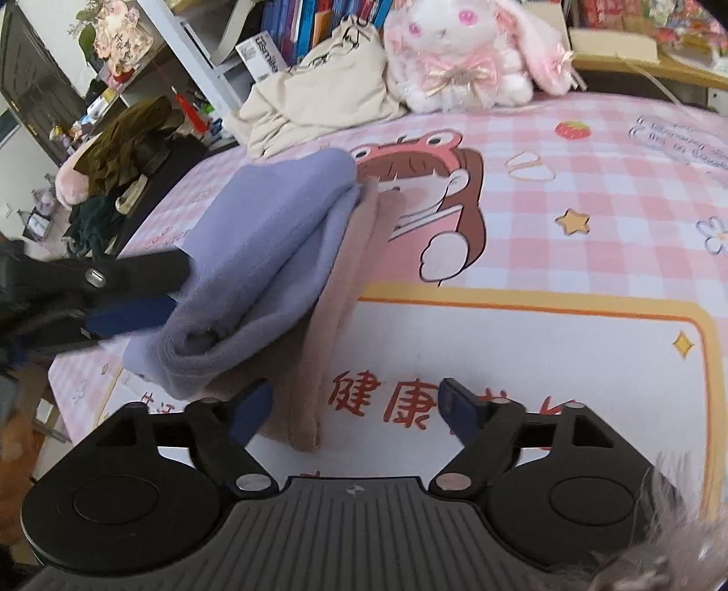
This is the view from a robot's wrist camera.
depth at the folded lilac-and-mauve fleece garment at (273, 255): 212 millimetres
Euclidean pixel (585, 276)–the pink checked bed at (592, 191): 85 millimetres
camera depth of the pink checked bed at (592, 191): 199 millimetres
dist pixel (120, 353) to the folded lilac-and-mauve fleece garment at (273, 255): 281 millimetres
